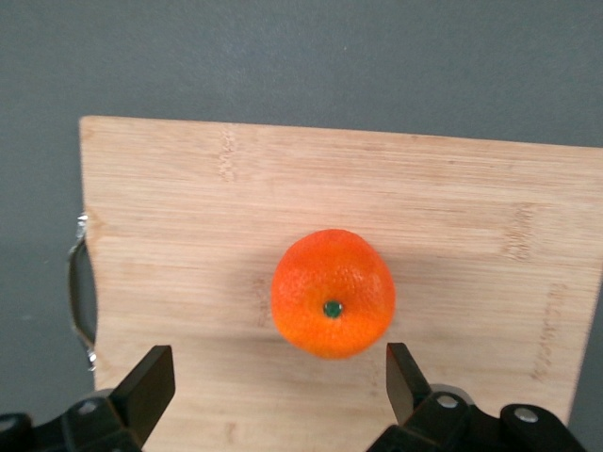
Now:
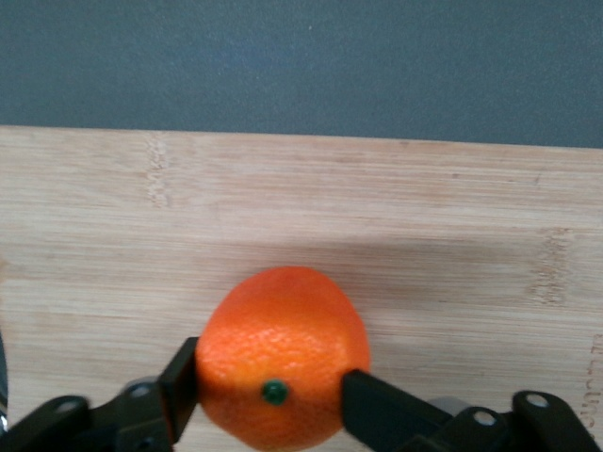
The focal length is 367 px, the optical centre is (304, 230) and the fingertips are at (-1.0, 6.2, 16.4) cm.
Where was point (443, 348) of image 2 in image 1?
[439, 294]
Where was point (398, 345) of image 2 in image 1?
[405, 290]
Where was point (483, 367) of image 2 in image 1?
[469, 309]
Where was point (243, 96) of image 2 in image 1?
[292, 98]
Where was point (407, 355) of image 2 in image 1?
[412, 299]
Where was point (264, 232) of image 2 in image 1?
[307, 201]
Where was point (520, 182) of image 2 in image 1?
[498, 167]
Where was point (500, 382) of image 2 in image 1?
[481, 321]
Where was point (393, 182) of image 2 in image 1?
[405, 165]
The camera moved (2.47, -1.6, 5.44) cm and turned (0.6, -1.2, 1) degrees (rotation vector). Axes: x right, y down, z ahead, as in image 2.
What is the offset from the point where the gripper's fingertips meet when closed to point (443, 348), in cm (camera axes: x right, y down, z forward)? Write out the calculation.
In image 1: (439, 294)
Lens distortion: small
Without the rotation = (439, 294) rotated by (-0.6, 1.2, -1) degrees = (449, 296)
Disparity in y = 296 - 348 = -52 px
Pixels from centre = 296 - 230 = 66 px
Depth = (focal length * move down - pixels from centre * move ahead) / disparity = (367 * (-1.6) - 66 * 5.44) / (-52) = (-587.2 - 359.04) / (-52) = -946.24 / (-52) = 18.2 cm
Right of the camera ≈ 7.0 cm
Down from the camera ≈ 6.0 cm
Offset = (right, down, depth) - fingertips = (7.0, 6.0, 18.2) - (-1.0, 6.2, 16.4) = (8.0, -0.2, 1.8) cm
Between the fingers? no
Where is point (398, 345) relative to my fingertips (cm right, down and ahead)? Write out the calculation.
In image 1: (405, 290)
Lens distortion: small
Without the rotation = (405, 290) rotated by (-0.6, 1.2, -1) degrees = (415, 292)
Disparity in y = 292 - 345 = -53 px
Pixels from centre = 292 - 230 = 62 px
Depth = (focal length * move down - pixels from centre * move ahead) / disparity = (367 * (-1.6) - 62 * 5.44) / (-53) = (-587.2 - 337.28) / (-53) = -924.48 / (-53) = 17.4 cm
Right of the camera = (x - centre x) * depth / focal length = (398 - 304) * 17.4 / 367 = 4.5 cm
Down from the camera = (y - centre y) * depth / focal length = (345 - 230) * 17.4 / 367 = 5.5 cm
Offset = (right, down, depth) - fingertips = (4.5, 5.5, 17.4) - (-1.0, 6.2, 16.4) = (5.5, -0.7, 1.0) cm
Between the fingers? no
